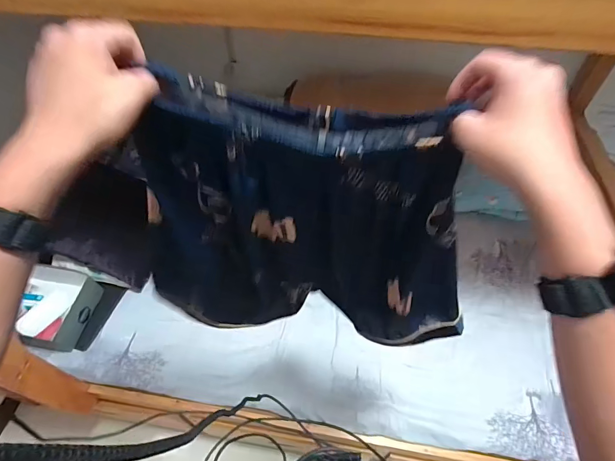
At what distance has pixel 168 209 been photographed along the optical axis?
0.45 metres

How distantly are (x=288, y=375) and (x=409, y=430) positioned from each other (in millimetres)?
387

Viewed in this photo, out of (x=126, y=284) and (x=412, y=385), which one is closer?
(x=412, y=385)

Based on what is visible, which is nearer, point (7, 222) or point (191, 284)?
point (7, 222)

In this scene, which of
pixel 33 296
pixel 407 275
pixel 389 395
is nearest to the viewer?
pixel 407 275

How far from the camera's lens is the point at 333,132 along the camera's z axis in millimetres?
350

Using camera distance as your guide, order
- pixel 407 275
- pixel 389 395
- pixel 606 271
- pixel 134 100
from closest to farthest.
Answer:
1. pixel 606 271
2. pixel 134 100
3. pixel 407 275
4. pixel 389 395

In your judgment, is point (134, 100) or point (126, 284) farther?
point (126, 284)

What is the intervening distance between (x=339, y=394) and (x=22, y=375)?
0.85 meters

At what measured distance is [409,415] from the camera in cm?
104.7

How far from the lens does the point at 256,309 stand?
63.5 cm

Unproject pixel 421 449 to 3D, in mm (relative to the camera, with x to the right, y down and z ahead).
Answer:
(336, 641, 1056)

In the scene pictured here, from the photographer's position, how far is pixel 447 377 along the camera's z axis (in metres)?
1.13

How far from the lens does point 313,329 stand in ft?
3.90

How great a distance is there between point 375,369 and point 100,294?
3.178 ft

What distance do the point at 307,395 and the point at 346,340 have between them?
20.6cm

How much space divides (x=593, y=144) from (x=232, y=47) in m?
1.53

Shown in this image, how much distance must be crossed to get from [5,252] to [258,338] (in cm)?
99.9

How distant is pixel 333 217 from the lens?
17.74 inches

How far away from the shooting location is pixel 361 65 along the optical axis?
1686mm

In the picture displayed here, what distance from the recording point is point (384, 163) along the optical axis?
0.38 metres

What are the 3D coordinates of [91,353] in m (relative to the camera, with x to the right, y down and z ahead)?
(-0.698, 0.398, 1.180)

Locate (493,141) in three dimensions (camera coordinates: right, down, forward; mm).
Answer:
(146, -70, 281)
